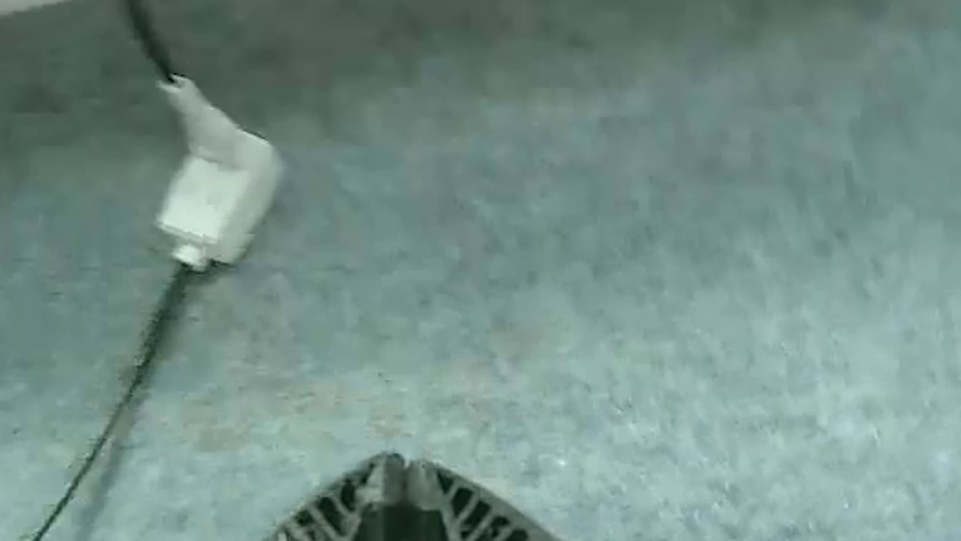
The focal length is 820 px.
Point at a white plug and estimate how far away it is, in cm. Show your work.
Location: (221, 192)
Endpoints: (179, 173), (279, 176)
Size in the image = sqrt((279 - 179)**2 + (176 - 173)**2) = 100 px
Real size ~ 3.8 cm
Distance = focal length * real size / size in the image = 820 * 3.8 / 100 = 31.2 cm
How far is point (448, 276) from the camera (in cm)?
30.5
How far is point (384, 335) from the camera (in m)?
0.30
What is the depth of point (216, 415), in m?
0.30
